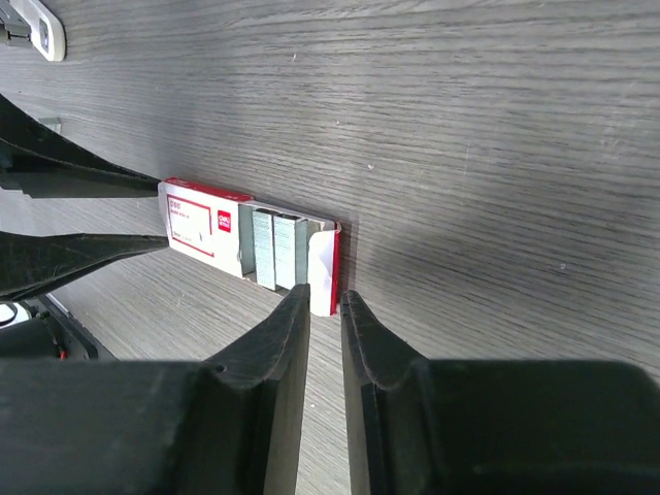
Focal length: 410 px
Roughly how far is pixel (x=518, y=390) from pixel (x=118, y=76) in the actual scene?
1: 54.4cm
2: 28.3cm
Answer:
2: 28.3cm
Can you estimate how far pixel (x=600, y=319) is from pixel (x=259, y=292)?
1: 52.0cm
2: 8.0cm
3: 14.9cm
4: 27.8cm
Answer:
3: 14.9cm
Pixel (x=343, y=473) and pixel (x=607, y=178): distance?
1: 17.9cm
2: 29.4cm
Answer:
1: 17.9cm
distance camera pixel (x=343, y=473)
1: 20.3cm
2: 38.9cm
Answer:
1: 20.3cm
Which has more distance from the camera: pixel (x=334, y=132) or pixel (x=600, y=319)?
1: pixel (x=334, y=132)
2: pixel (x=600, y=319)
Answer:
1: pixel (x=334, y=132)
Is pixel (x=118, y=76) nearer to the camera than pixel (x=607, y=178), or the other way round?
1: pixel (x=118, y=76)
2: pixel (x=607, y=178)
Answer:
2: pixel (x=607, y=178)
